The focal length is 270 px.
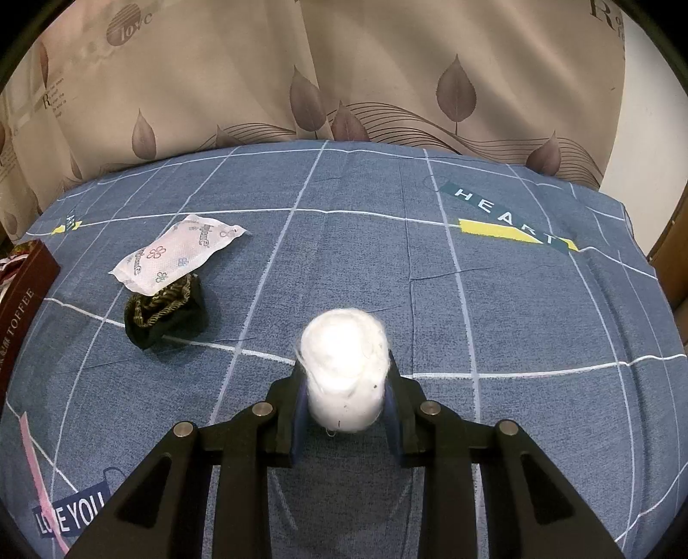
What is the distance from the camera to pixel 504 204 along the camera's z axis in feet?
0.70

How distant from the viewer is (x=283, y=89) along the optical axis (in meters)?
0.23

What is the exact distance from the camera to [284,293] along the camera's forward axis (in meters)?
0.15

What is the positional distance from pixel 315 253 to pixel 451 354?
0.337 ft

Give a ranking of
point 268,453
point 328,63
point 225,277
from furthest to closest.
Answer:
point 328,63
point 225,277
point 268,453

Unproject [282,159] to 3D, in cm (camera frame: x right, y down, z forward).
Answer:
(-6.7, -15.1, 27.1)

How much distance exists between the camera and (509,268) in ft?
0.52

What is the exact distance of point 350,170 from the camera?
0.25 metres

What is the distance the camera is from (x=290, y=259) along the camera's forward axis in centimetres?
16.9

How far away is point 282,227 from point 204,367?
11.5 cm

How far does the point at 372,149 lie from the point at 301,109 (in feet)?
0.32

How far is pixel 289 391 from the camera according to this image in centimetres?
8.7

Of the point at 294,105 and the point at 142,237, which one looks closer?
the point at 142,237

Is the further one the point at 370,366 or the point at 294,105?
the point at 294,105

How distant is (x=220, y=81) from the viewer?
21.2 cm

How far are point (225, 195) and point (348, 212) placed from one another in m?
0.13

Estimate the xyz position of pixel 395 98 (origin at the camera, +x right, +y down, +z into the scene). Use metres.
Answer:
(0.059, -0.214, 0.233)

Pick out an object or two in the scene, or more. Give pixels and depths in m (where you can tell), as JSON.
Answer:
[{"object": "white cotton ball", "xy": [344, 370], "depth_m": 0.095}, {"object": "small sachet", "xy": [181, 254]}, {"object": "blue checked bed", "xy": [495, 301], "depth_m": 0.142}, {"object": "dark scrunchie", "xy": [166, 318]}]
